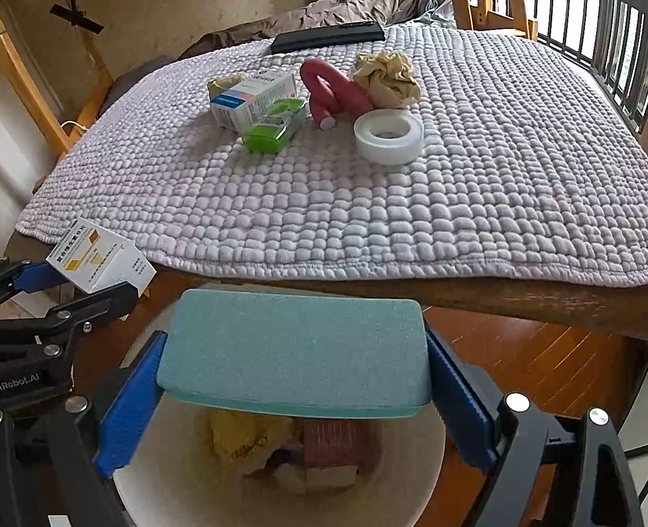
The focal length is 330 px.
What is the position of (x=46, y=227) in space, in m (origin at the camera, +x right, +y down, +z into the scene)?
(-0.289, -0.034, 0.253)

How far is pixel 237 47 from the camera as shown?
44.1 cm

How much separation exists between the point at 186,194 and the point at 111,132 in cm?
24.6

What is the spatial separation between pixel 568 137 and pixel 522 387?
0.874 metres

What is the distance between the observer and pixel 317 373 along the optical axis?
9.6cm

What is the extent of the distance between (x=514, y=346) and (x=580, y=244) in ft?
2.981

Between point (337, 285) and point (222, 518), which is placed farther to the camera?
point (222, 518)

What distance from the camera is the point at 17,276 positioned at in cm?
13.8

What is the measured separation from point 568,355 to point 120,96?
7.388 ft

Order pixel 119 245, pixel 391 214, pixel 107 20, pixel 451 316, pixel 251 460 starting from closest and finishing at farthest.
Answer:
pixel 119 245, pixel 391 214, pixel 251 460, pixel 451 316, pixel 107 20

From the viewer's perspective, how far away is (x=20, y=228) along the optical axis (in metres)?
0.269

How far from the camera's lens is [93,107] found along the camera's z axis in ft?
4.100

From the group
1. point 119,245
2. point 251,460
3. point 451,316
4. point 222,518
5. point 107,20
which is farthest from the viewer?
point 107,20

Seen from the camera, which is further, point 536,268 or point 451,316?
point 451,316

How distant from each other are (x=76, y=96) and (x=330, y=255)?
2.532 meters

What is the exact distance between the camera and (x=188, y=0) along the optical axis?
1.585 metres

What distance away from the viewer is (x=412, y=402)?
9.1 cm

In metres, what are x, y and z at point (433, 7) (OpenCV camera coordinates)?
(0.661, -1.423, 1.376)

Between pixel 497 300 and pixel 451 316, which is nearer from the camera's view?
pixel 497 300

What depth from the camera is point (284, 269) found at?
0.585 feet

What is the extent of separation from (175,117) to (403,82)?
0.255 meters

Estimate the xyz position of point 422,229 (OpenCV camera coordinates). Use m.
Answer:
(0.055, -0.018, 0.177)

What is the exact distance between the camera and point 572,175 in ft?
0.594
